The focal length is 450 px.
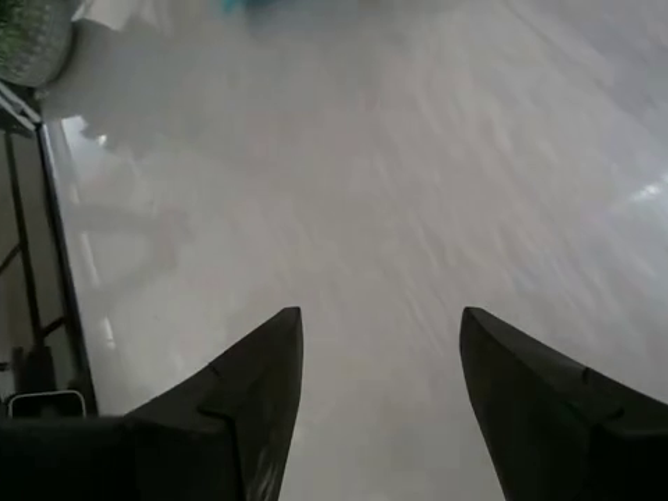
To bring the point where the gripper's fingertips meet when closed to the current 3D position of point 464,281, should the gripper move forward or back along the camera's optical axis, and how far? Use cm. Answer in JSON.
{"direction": "forward", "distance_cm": 7.8}

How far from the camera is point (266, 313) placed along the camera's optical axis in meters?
0.241

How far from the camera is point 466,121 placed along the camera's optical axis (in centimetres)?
20.0

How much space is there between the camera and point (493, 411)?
8.7 centimetres

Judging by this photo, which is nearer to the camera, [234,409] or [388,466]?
[234,409]

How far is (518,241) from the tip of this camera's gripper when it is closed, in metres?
0.096

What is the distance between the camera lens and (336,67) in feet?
0.814

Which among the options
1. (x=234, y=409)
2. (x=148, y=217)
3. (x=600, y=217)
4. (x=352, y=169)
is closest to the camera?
(x=234, y=409)

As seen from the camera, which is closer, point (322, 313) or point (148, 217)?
point (322, 313)

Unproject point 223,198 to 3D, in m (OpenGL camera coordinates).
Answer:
(-0.067, 0.032, -0.277)

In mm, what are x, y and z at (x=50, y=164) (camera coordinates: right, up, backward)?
(-255, 77, -410)

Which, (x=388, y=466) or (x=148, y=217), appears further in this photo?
(x=148, y=217)

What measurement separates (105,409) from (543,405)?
30.9 centimetres

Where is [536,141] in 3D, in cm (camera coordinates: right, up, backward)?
(8.2, 4.4, -18.2)

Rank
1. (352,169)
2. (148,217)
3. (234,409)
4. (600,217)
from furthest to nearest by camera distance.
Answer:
(148,217) → (352,169) → (600,217) → (234,409)

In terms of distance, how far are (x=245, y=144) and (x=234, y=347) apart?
0.214 meters

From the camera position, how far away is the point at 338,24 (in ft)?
0.829

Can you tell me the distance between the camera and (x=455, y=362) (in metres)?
0.183

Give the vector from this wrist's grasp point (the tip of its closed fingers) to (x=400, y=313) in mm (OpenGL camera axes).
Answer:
(17, -9, -92)

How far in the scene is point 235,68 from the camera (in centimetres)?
29.4

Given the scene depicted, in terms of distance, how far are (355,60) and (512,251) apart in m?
0.133

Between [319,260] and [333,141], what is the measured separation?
2.51 inches

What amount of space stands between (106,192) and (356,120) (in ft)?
0.726

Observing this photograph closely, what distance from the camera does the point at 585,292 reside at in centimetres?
16.2

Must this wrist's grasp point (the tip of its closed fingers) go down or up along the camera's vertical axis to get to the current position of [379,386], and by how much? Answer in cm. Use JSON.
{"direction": "down", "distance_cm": 4.0}

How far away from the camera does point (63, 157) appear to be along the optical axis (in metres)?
0.399

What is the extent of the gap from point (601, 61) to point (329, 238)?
0.138 meters
